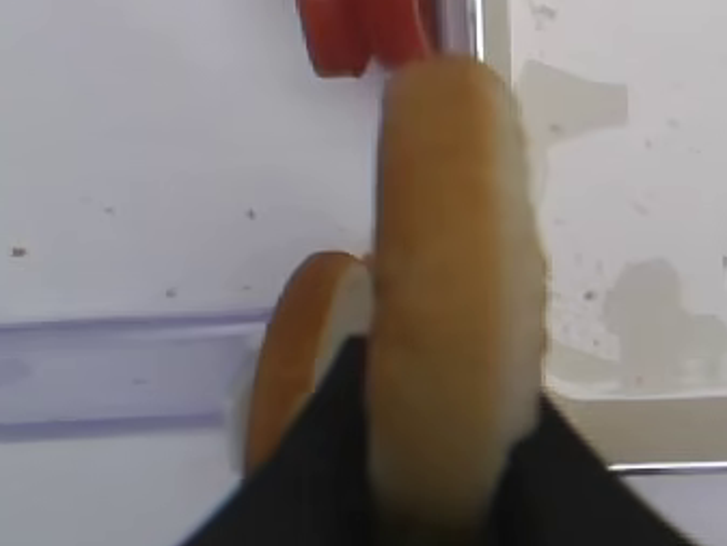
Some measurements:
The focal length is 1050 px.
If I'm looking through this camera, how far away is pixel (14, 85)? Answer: Around 293 millimeters
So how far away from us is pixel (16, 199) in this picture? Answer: Around 302 millimeters
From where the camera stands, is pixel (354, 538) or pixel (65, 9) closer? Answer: Pixel (354, 538)
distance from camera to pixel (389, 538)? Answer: Around 94 millimeters
